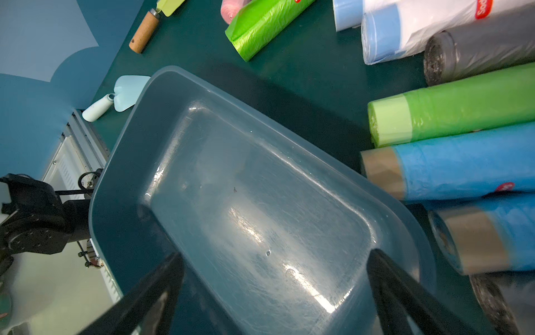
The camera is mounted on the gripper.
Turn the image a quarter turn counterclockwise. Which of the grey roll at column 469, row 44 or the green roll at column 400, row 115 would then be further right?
the green roll
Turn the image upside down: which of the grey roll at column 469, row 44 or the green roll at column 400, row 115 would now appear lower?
the grey roll
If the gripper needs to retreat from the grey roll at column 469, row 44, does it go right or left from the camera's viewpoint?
left
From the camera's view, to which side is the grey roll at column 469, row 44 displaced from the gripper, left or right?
right
